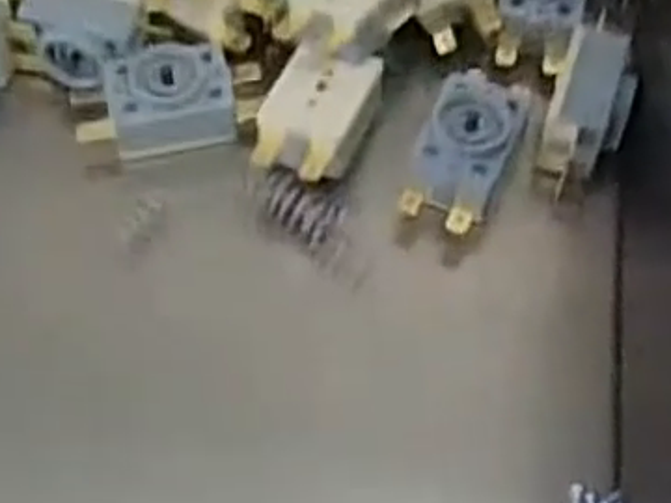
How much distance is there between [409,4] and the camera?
342 millimetres

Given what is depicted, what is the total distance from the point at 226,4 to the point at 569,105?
0.356 ft

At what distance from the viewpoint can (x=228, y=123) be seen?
331mm

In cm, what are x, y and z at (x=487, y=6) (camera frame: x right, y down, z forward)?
(4.8, -7.7, 34.5)

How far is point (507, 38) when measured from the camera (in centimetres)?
35.1

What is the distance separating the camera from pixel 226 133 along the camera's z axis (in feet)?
1.09

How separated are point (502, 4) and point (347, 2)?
0.180 feet

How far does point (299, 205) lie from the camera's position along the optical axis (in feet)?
1.03

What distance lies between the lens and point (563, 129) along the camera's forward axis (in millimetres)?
313

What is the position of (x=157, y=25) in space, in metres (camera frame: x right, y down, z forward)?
(-0.055, -0.070, 0.337)

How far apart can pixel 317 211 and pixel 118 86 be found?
0.07 m

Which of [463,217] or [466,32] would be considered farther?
[466,32]

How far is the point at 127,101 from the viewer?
1.063ft

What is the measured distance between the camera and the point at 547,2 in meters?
0.35

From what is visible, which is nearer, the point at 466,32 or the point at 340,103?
the point at 340,103

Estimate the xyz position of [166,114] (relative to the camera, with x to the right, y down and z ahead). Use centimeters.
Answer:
(-5.0, -4.0, 32.1)

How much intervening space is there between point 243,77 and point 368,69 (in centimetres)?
4.6

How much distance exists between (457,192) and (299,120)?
1.95 inches

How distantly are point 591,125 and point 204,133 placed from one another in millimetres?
113

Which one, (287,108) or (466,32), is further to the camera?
(466,32)

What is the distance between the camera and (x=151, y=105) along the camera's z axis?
0.32m
